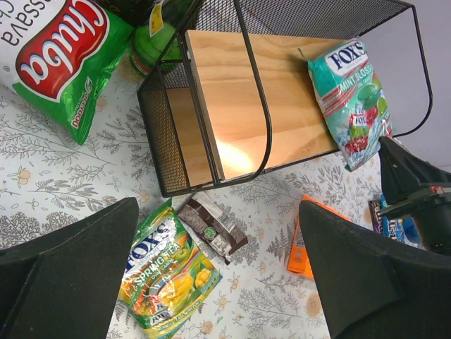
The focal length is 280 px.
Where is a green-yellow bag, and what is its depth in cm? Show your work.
Pixel: (169, 272)
Edges: (123, 302), (198, 247)
Span in pixels = √((198 - 123)² + (302 - 247)²) = 93 px
True span ≈ 11.9 cm
Distance = focal length · true span / span in pixels = 280 · 11.9 / 93 = 35.8 cm
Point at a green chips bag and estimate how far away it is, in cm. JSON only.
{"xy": [63, 63], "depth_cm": 29.0}
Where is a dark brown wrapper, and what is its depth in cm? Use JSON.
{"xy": [213, 226], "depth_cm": 42.7}
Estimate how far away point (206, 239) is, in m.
0.42
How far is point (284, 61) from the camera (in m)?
0.33
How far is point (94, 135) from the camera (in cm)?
36.7
